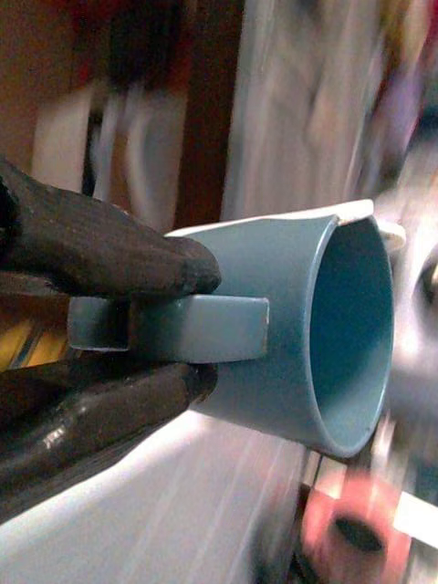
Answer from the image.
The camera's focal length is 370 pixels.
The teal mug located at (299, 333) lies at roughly 89 mm from the camera.
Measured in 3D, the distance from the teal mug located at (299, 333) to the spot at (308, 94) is 411 mm.
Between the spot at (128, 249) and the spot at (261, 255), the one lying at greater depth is the spot at (261, 255).
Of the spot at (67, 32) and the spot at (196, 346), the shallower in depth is the spot at (196, 346).
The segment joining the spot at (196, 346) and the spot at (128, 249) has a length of 27 mm.
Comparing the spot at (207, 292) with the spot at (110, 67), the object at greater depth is the spot at (110, 67).
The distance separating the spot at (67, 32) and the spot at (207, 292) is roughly 1144 mm.
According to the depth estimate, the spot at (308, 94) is 418 mm from the camera.
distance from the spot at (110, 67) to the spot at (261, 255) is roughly 996 mm
